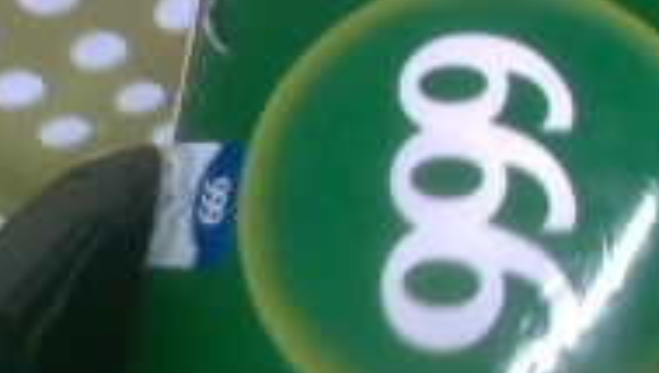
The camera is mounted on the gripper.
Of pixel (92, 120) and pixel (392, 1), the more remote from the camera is pixel (92, 120).
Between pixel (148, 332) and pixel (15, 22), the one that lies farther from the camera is pixel (15, 22).
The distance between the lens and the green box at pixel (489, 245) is 7.0cm.
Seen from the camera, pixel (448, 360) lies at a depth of 6.7cm.
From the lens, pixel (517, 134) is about 7.2cm away.
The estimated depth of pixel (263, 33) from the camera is 8.3cm.
